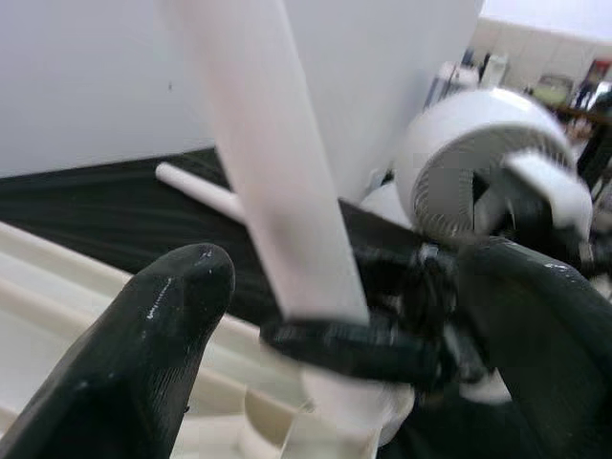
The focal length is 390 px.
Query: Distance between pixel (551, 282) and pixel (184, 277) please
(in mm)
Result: 68 millimeters
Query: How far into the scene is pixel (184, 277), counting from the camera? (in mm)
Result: 75 millimeters
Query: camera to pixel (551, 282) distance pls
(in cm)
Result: 7.1 centimeters
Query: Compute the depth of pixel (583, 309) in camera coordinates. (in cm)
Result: 6.4 centimeters
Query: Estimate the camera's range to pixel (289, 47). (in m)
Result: 0.123 meters
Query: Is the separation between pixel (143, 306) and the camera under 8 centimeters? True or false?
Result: true
